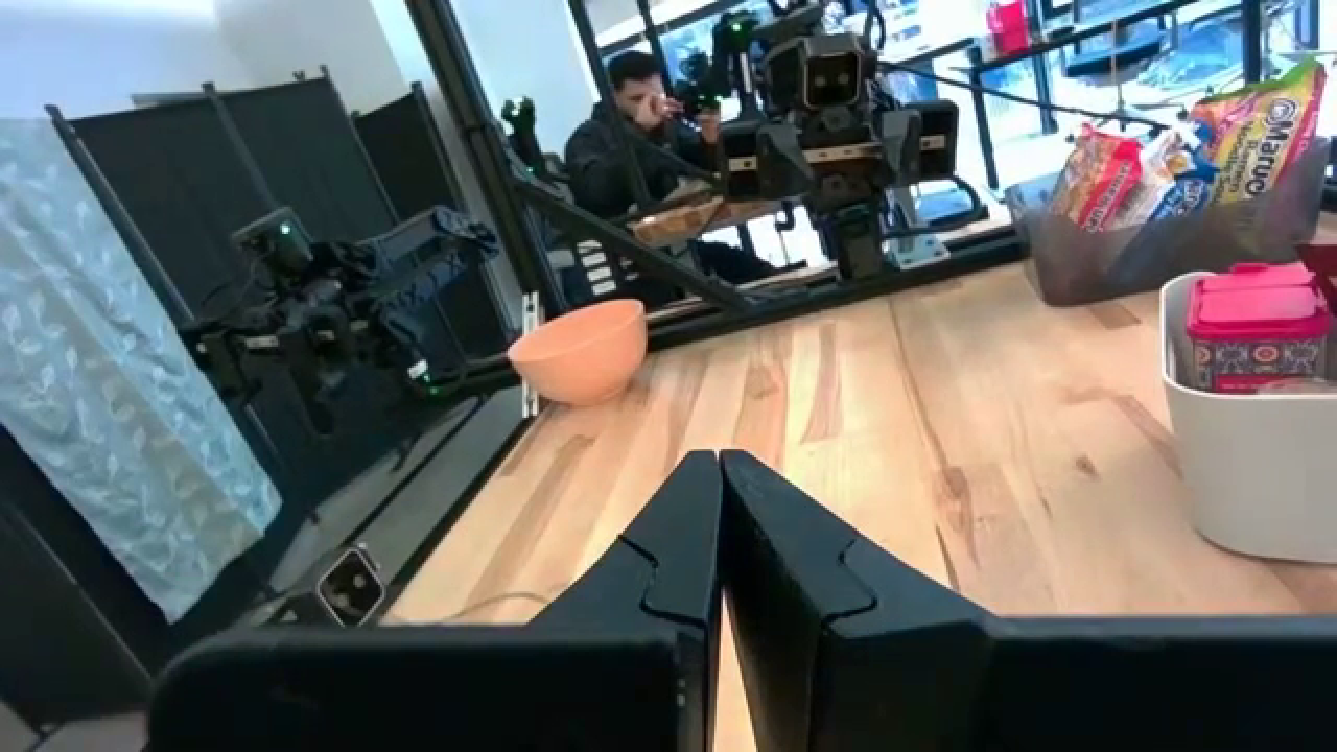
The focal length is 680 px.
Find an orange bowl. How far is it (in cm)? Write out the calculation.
Location: (581, 349)
Edge pixels: (525, 382), (647, 333)
Size in pixels = √((647 - 525)² + (382 - 333)²) = 131 px
Physical size ≈ 12.9 cm
Depth = focal length · physical size / size in pixels = 680 · 12.9 / 131 = 67.0 cm
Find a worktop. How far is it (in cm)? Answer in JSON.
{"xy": [943, 452], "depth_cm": 42.4}
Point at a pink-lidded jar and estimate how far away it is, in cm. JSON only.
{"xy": [1254, 333], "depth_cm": 28.7}
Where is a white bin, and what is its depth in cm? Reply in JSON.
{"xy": [1254, 479], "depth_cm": 26.3}
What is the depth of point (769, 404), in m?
0.57
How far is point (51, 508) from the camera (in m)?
1.80
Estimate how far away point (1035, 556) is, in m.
0.32
